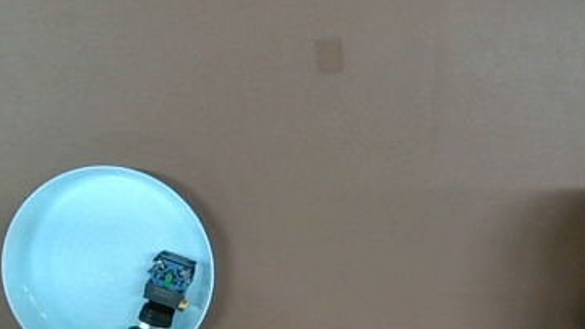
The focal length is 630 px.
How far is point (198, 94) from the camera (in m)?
0.549
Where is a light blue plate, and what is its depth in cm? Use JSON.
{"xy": [85, 237], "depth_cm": 55.9}
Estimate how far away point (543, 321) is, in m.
0.576
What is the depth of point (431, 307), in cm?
57.3
